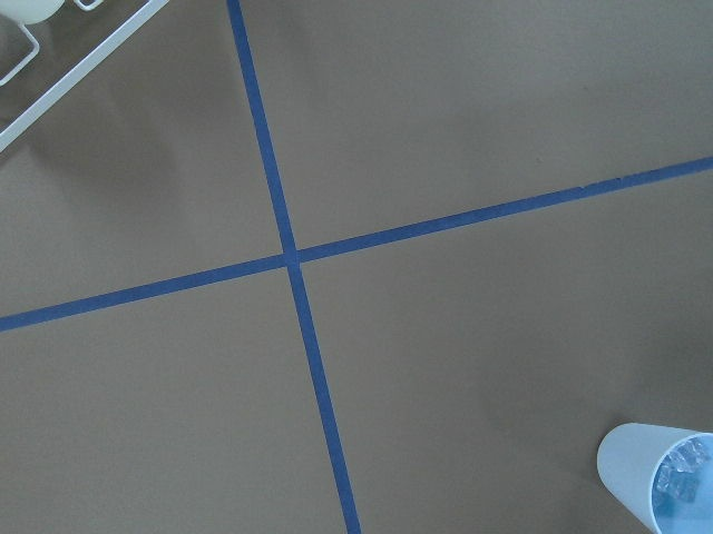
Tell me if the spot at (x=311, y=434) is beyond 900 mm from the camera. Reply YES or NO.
NO
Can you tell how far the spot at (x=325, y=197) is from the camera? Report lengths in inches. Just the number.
15.6
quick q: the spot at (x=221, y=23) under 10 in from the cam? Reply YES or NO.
NO
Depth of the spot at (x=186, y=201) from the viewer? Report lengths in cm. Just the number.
39.0
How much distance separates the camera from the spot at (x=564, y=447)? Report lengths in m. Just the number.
0.393
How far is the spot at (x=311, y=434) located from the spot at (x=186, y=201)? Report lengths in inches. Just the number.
7.8
